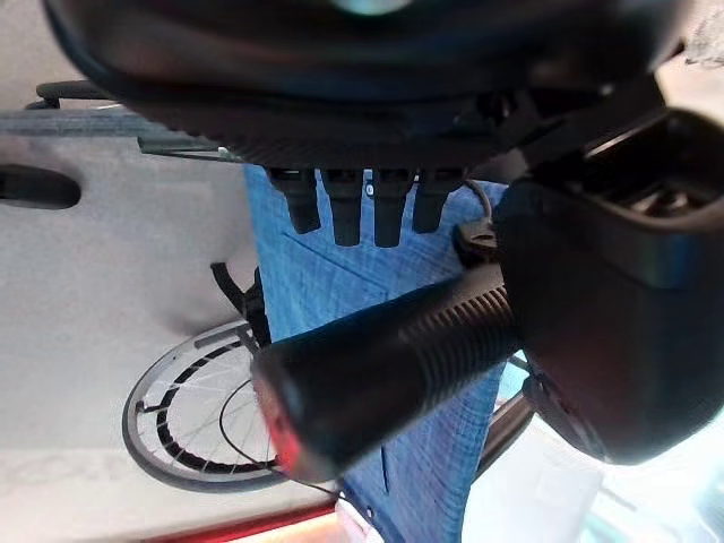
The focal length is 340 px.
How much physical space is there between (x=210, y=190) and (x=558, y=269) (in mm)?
895

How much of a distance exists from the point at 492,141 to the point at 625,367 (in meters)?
0.05

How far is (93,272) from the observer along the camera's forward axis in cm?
71.6

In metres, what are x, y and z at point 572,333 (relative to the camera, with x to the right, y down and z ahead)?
(0.042, 0.011, 0.074)

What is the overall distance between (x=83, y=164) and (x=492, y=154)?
83.8cm

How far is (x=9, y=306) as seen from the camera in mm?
635

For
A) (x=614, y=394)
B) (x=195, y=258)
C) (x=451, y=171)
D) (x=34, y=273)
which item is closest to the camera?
(x=614, y=394)

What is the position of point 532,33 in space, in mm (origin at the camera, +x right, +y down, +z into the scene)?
(19, -31, 42)

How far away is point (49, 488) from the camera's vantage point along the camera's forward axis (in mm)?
777

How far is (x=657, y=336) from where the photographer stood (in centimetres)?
5.5

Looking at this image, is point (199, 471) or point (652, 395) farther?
point (199, 471)

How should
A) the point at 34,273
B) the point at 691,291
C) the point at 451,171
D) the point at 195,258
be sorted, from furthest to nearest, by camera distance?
the point at 195,258
the point at 34,273
the point at 451,171
the point at 691,291

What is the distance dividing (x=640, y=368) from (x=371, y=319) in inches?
2.63

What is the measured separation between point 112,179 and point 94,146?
6.5 centimetres

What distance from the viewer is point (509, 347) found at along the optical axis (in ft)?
0.34

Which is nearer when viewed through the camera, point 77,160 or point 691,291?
point 691,291

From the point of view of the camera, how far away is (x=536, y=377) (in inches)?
3.72

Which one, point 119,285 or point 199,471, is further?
point 119,285

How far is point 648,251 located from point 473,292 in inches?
2.27

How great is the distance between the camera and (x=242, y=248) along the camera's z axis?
0.93 meters

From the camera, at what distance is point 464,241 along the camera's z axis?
0.14 metres

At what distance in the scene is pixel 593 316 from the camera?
6.6cm

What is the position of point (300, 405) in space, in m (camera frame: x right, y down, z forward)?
(-0.020, 0.031, 0.088)
